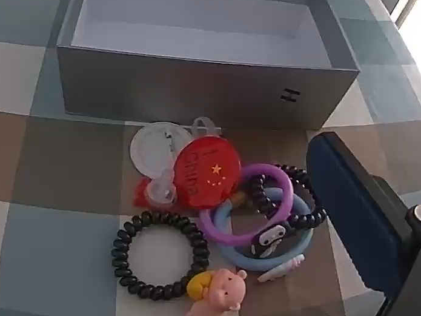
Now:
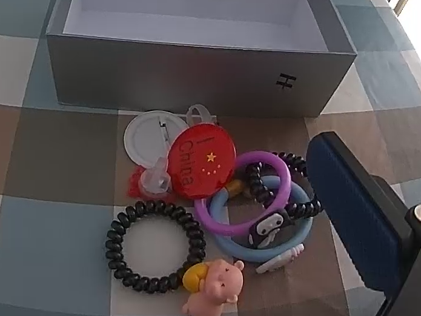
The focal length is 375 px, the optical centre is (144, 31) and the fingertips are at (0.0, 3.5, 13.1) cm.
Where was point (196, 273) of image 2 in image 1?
[200, 282]
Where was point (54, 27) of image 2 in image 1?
[64, 38]
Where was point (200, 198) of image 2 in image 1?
[204, 208]
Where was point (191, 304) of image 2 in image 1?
[195, 312]
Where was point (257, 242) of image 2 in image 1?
[259, 252]
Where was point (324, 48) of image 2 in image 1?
[327, 63]
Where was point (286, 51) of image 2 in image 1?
[290, 67]
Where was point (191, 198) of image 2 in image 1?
[195, 209]
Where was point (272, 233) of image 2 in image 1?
[274, 243]
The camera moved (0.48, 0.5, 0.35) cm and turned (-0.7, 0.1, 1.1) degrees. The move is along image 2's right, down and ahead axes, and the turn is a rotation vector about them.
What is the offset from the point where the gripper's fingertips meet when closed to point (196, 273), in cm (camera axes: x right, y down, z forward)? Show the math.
In image 1: (200, 282)
Lens distortion: too large to triangulate
Depth ≈ 15.1 cm
Right of the camera ≈ 2.5 cm
Down from the camera ≈ 11.6 cm
Offset = (right, down, depth) − fingertips = (2.5, 11.6, 15.1) − (0.0, 3.5, 13.1) = (2.5, 8.1, 2.0) cm
Between the fingers? no
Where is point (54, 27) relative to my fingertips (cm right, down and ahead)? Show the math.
In image 1: (64, 38)
Lens distortion: small
Without the rotation = (64, 38) rotated by (0.7, -0.1, -1.1) degrees = (63, 35)
Parallax in x = 63 − 54 = 9 px, too small to triangulate
Depth ≈ 20.8 cm
Right of the camera = (x − centre x) × depth / focal length = (54 − 144) × 20.8 / 375 = -5.0 cm
Down from the camera = (y − centre y) × depth / focal length = (27 − 31) × 20.8 / 375 = -0.2 cm
Offset = (right, down, depth) − fingertips = (-5.0, -0.2, 20.8) − (0.0, 3.5, 13.1) = (-5.0, -3.7, 7.7) cm
Between the fingers? no
